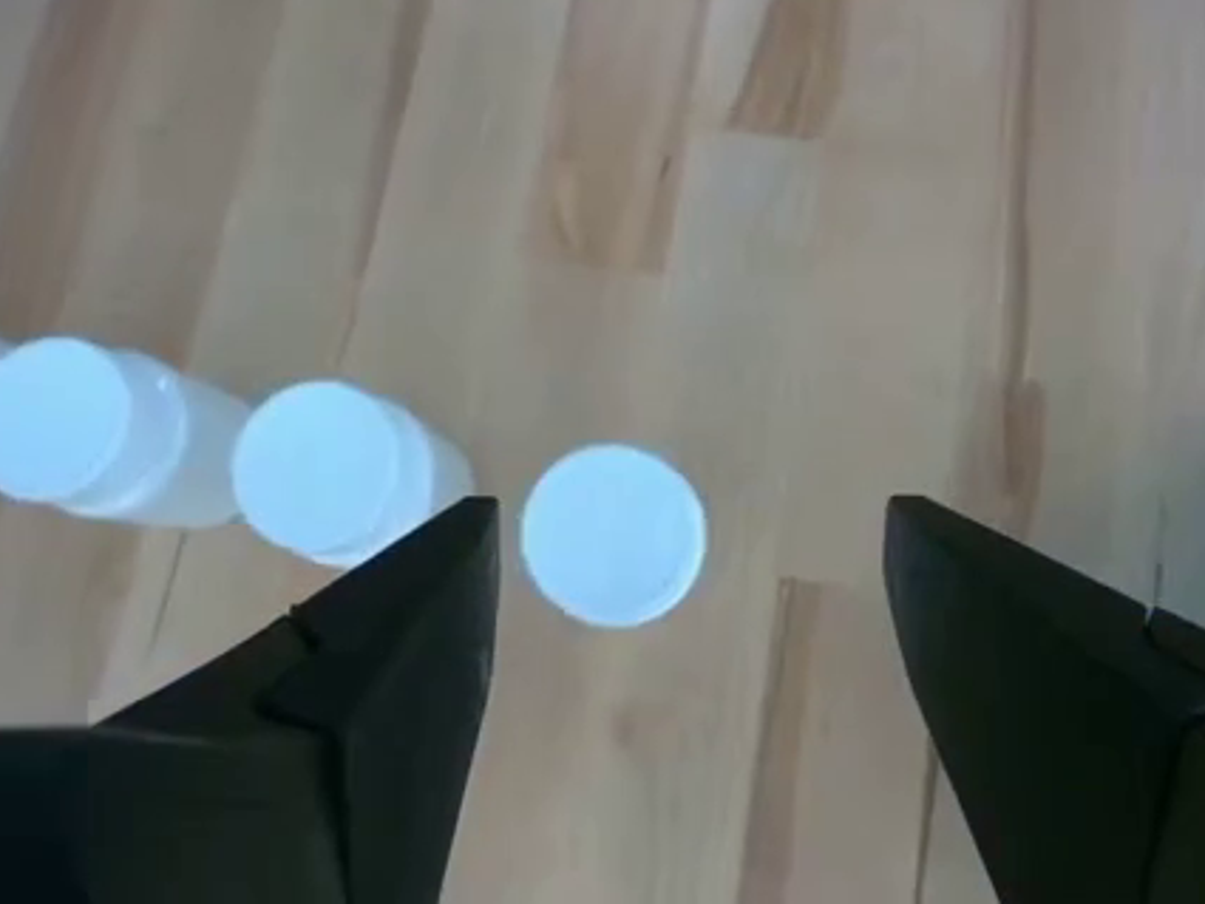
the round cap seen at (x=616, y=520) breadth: 3.7 cm
